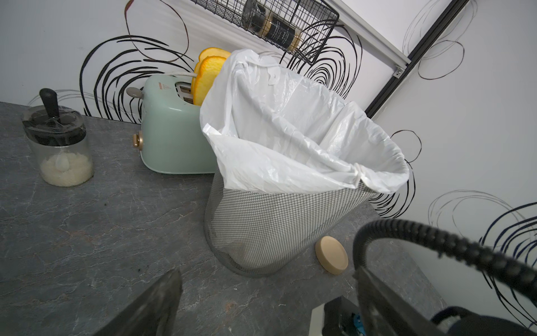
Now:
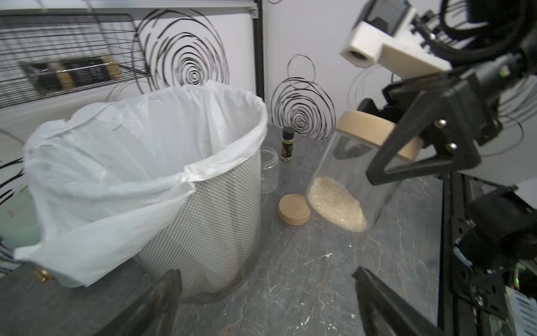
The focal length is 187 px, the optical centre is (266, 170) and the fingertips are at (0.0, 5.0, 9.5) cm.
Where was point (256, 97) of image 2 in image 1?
[395, 145]
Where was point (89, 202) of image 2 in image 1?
[274, 131]
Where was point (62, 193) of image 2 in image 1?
[263, 112]
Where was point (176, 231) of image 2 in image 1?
[286, 200]
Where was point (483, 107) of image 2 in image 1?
out of view
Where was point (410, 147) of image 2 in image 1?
out of view
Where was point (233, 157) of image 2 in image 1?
[389, 185]
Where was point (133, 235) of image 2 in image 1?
[287, 182]
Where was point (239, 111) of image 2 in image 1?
[366, 144]
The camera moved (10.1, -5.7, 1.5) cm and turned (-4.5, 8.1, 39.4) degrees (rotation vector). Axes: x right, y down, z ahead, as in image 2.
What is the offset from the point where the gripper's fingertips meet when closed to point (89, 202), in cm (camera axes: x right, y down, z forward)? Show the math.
In image 1: (274, 131)
Lens distortion: small
Without the rotation = (274, 131) rotated by (4.5, -8.1, -39.4) degrees = (217, 129)
Parallax in x = 217 - 89 = 128 px
Pixels from centre = 217 - 266 = -49 px
Depth = (focal length * move right - pixels from centre * move ahead) / parallax = (187 * 10.1 - (-49) * 1.5) / 128 = (1888.7 - (-73.5)) / 128 = 1962.2 / 128 = 15.3 cm
Right of the camera: about -14.6 cm
Down from the camera: about 2.4 cm
Offset = (right, down, depth) - fingertips = (-14.6, 2.4, 15.3) - (0.0, 5.0, 9.5) = (-14.6, -2.6, 5.8) cm
Between the fingers? no
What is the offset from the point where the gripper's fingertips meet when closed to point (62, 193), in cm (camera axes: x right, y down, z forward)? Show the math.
In image 1: (263, 112)
Lens distortion: small
Without the rotation = (263, 112) rotated by (4.5, -8.1, -39.4) degrees = (195, 120)
Parallax in x = 195 - 62 = 133 px
Pixels from centre = 195 - 266 = -71 px
Depth = (focal length * move right - pixels from centre * move ahead) / parallax = (187 * 10.1 - (-71) * 1.5) / 133 = (1888.7 - (-106.5)) / 133 = 1995.2 / 133 = 15.0 cm
Right of the camera = (x - centre x) * depth / focal length = (62 - 266) * 15.0 / 187 = -16.4 cm
Down from the camera = (y - centre y) * depth / focal length = (193 - 170) * 15.0 / 187 = 1.8 cm
Offset = (right, down, depth) - fingertips = (-16.4, 1.8, 15.0) - (0.0, 5.0, 9.5) = (-16.4, -3.2, 5.5) cm
Between the fingers? no
